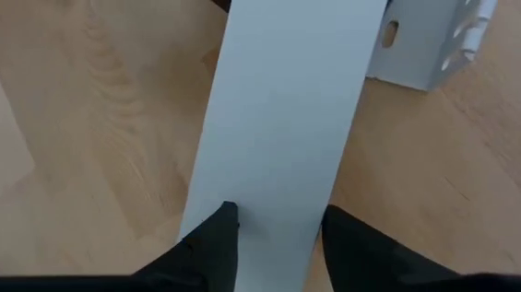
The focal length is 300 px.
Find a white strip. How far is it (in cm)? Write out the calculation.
Position in the image: (299, 42)
Opposite edges: (202, 136), (335, 173)
Span in pixels = √((335 - 202)² + (173 - 136)²) = 138 px
Actual span ≈ 4.8 cm
Depth = focal length · actual span / span in pixels = 300 · 4.8 / 138 = 10.4 cm
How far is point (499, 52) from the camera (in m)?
0.131
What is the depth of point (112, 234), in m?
0.178
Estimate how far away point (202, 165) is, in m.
0.109
